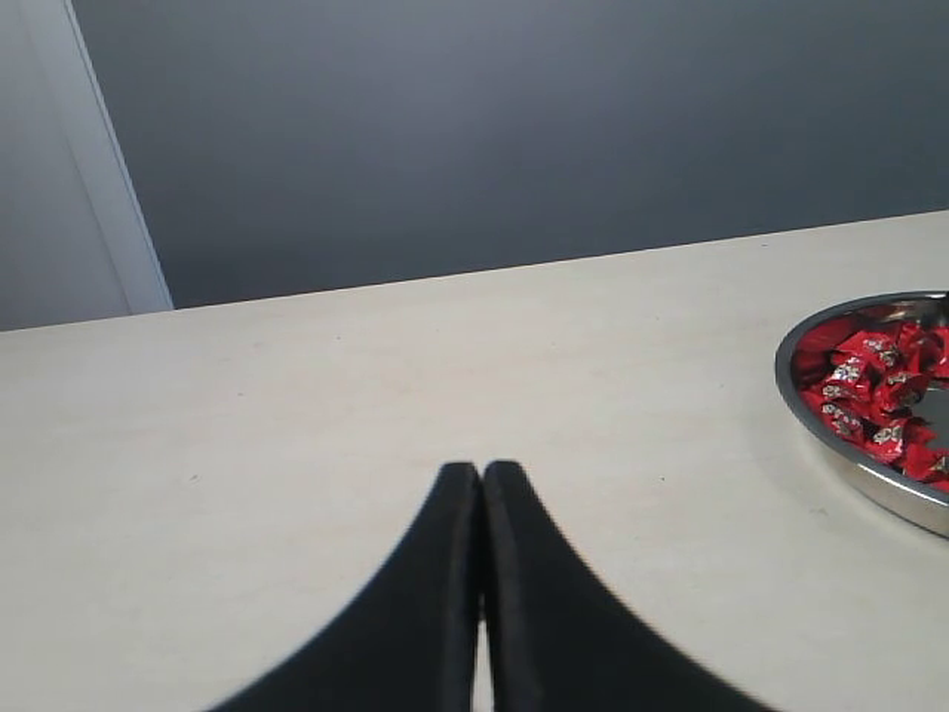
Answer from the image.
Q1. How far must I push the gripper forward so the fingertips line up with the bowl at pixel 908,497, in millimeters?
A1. About 204 millimeters

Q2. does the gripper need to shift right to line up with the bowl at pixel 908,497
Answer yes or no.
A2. Yes

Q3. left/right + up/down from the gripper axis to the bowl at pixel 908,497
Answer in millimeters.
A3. Right: 210 millimeters, down: 133 millimeters

